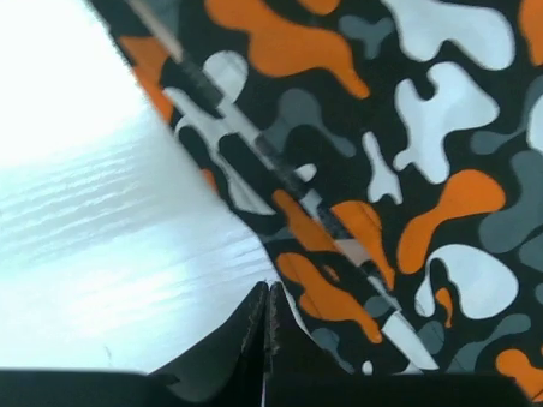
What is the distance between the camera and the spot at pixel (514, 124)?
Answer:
0.195 metres
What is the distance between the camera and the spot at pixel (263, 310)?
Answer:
0.116 metres
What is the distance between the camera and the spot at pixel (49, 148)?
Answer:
0.169 metres
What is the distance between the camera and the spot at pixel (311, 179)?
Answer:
0.186 metres
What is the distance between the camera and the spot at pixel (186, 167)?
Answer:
0.179 metres
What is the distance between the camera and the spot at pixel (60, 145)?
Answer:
0.169 metres
